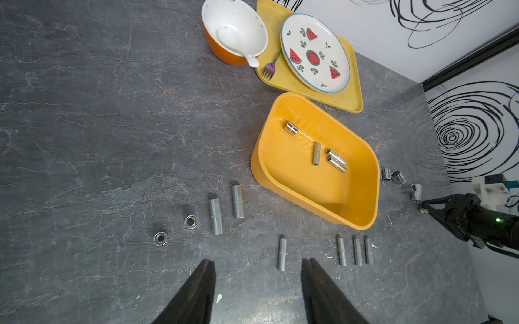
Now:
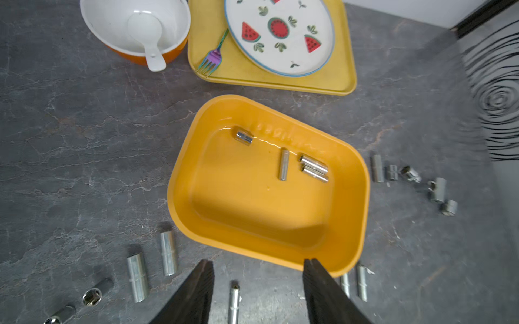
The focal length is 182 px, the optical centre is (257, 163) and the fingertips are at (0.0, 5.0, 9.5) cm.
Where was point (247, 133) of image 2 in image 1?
[294, 126]
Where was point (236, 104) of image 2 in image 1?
[297, 101]
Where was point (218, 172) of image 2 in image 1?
[272, 150]
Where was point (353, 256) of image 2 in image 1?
[370, 220]
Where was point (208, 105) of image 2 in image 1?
[282, 97]
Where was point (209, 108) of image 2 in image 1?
[281, 99]
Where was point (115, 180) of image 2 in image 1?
[200, 142]
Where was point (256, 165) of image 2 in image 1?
[297, 151]
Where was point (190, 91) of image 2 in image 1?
[253, 89]
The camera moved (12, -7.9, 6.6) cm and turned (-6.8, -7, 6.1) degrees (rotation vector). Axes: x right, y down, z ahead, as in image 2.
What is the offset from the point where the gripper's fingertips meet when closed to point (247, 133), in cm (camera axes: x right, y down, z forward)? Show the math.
In image 1: (294, 126)
Lens distortion: small
With the camera's turn undone = (294, 126) rotated by (6.8, 7, -6.1) degrees = (314, 96)
Shift in x = 314 - 247 = 67 px
Pixels from centre = 314 - 257 = 57 px
Depth = (focal length · move right - pixels from centre · move ahead) / shift = (182 · 12 - 57 · 6.6) / 67 = (2184 - 376.2) / 67 = 1807.8 / 67 = 27.0 cm
Right of the camera = (x - centre x) · depth / focal length = (247 - 257) · 27.0 / 182 = -1.5 cm
Down from the camera = (y - centre y) · depth / focal length = (133 - 163) · 27.0 / 182 = -4.5 cm
From the fingertips = (right, down, depth) - fingertips = (-1.5, -4.5, 27.0) - (0.0, 5.0, 9.5) = (-1.5, -9.5, 17.5) cm
Between the fingers? no
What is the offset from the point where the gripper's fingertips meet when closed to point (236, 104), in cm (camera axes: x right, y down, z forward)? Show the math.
In image 1: (297, 101)
Lens distortion: small
With the camera's turn undone = (297, 101) rotated by (6.8, 7, -6.1) degrees = (315, 68)
Shift in x = 315 - 236 = 79 px
Pixels from centre = 315 - 257 = 58 px
Depth = (focal length · move right - pixels from centre · move ahead) / shift = (182 · 12 - 58 · 6.6) / 79 = (2184 - 382.8) / 79 = 1801.2 / 79 = 22.8 cm
Right of the camera ≈ -2.7 cm
Down from the camera ≈ -6.9 cm
From the fingertips = (right, down, depth) - fingertips = (-2.7, -6.9, 22.8) - (0.0, 5.0, 9.5) = (-2.7, -11.9, 13.3) cm
Between the fingers? no
